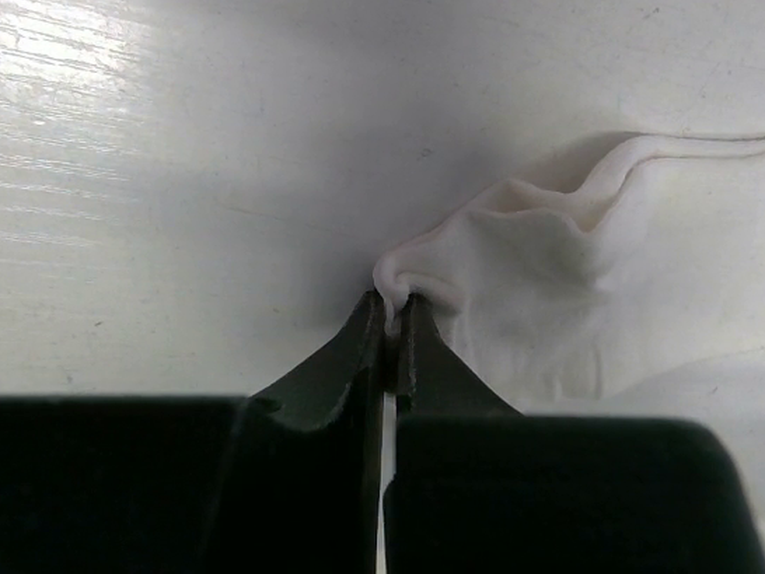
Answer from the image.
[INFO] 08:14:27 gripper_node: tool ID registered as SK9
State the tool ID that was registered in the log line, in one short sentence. The registered tool ID is SK9.
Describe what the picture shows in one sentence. A black two-fingered gripper is pinching the edge of a piece of white fabric on a pale, slightly shiny surface.
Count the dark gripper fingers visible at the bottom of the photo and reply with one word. Two
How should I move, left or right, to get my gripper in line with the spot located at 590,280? Right.
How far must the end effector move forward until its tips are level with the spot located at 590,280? 15 millimeters.
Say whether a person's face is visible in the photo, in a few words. No, there is no face.
